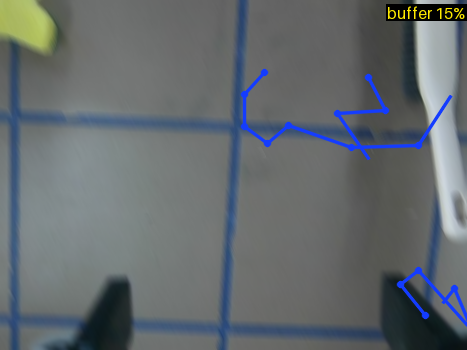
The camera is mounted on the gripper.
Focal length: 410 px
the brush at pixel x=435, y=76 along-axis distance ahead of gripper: 0.249 metres.
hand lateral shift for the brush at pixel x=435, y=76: 0.194 metres right.
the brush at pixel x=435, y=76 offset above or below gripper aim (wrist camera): 0.095 metres up.
